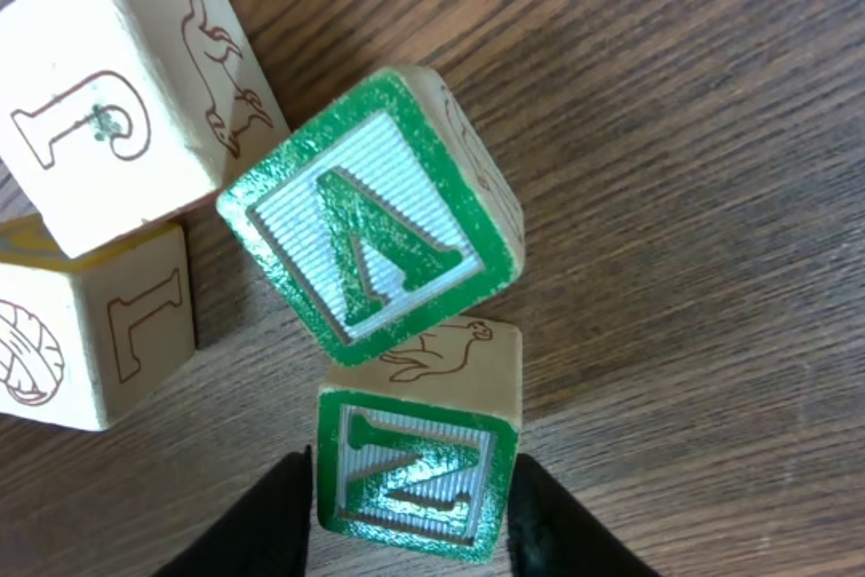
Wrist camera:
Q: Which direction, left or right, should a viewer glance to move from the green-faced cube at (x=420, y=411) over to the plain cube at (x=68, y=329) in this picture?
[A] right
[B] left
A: B
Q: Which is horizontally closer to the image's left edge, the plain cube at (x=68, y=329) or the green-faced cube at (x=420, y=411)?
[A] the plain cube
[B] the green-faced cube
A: A
